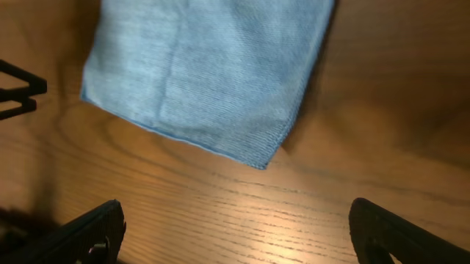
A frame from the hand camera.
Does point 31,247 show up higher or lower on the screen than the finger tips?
lower
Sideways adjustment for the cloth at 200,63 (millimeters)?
34 mm to the left
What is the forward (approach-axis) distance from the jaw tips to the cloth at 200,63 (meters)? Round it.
0.17 m
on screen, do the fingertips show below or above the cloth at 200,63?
below
